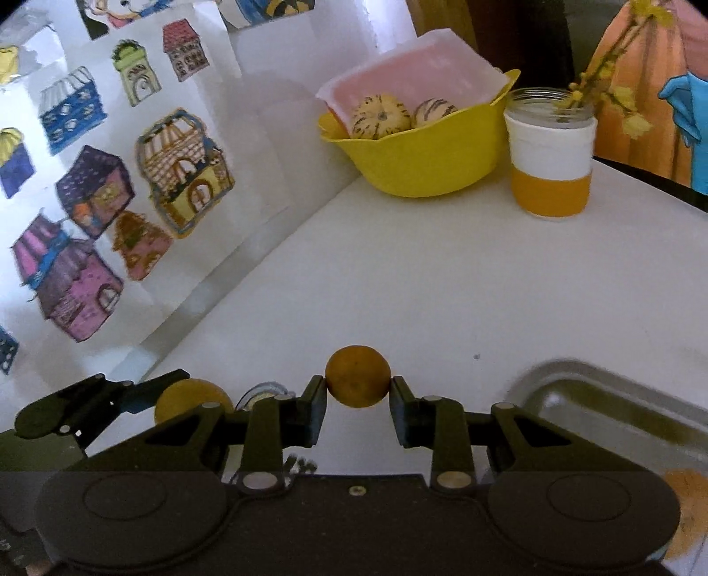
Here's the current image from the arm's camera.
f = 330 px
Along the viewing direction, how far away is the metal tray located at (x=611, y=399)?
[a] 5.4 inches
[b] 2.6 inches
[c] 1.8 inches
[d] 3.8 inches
[a]
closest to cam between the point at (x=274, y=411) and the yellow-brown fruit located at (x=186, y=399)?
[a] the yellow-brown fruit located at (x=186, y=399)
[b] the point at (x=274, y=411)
[b]
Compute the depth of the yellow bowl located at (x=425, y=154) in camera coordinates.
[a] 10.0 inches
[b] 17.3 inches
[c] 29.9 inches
[a]
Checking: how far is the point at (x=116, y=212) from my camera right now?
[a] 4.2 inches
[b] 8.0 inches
[b]
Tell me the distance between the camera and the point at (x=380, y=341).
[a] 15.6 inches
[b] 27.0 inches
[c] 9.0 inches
[c]
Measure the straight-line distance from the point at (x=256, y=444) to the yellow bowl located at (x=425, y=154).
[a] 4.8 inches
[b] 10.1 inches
[b]
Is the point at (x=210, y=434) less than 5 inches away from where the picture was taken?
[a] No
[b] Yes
[b]
